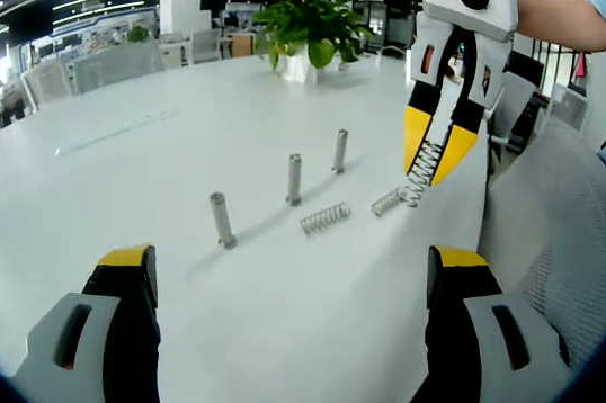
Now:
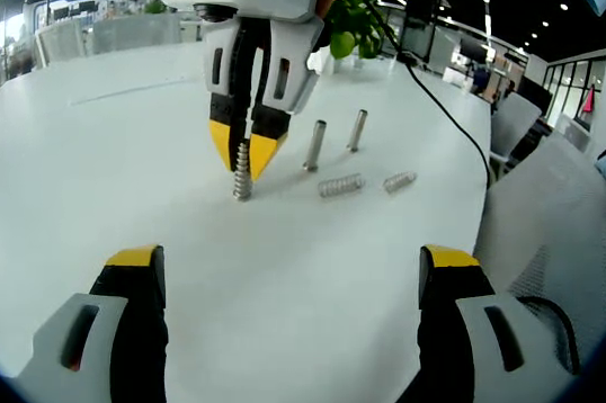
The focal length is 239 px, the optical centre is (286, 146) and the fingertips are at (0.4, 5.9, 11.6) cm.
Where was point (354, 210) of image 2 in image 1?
[342, 239]
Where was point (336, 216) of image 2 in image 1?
[321, 252]
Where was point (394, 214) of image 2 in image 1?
[384, 240]
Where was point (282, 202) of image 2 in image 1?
[266, 243]
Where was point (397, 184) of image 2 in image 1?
[386, 204]
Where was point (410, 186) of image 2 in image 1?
[401, 204]
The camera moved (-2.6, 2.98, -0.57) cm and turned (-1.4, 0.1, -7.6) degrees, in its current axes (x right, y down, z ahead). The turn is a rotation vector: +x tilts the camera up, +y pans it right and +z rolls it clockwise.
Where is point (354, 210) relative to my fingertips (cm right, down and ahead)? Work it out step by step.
Match in image 1: (342, 239)
Lens distortion: too large to triangulate
Depth ≈ 21.8 cm
Right of the camera ≈ 6.5 cm
Down from the camera ≈ 6.1 cm
From the fingertips = (right, down, depth) - fingertips = (6.5, 6.1, 21.8) - (0.4, 5.9, 11.6) = (6.1, 0.2, 10.2) cm
Is that point where the fingertips would close? no
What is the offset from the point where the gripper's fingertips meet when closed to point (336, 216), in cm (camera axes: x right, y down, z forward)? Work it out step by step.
Match in image 1: (321, 252)
Lens distortion: too large to triangulate
Depth ≈ 20.8 cm
Right of the camera ≈ 4.5 cm
Down from the camera ≈ 6.4 cm
From the fingertips = (right, down, depth) - fingertips = (4.5, 6.4, 20.8) - (0.4, 5.9, 11.6) = (4.1, 0.5, 9.2) cm
Is that point where the fingertips would close? no
